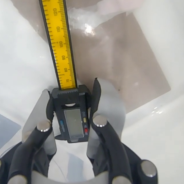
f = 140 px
1. Not the length, the width: how wide is the grey display at (73, 122)?
0.6 inches.
2. which is nearer, the caliper at (54, 19) or the grey display at (73, 122)
The caliper.
